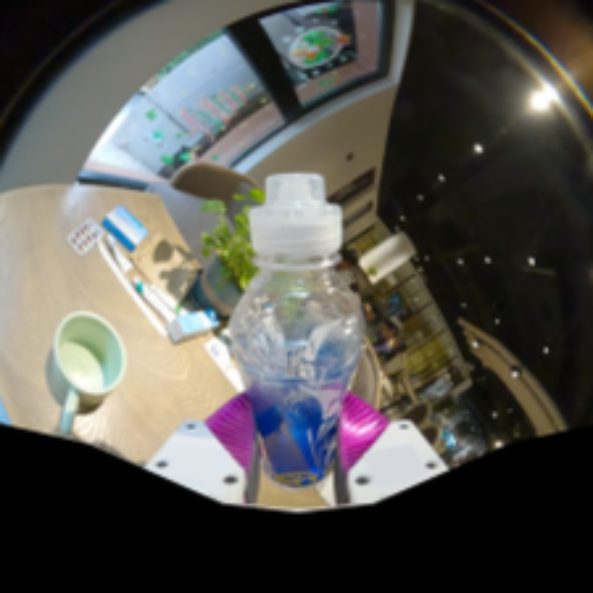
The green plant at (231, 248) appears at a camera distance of 0.45m.
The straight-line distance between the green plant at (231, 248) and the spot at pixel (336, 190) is 3.38m.
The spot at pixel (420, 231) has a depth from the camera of 4.50m.
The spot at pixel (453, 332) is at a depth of 5.07m.
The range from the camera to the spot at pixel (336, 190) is 3.37m.
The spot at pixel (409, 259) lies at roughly 5.52m from the camera.
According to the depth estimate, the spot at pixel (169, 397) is 0.32m from the camera.
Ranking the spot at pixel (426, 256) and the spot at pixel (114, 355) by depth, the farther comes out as the spot at pixel (426, 256).
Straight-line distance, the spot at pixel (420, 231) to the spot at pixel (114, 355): 5.39m.
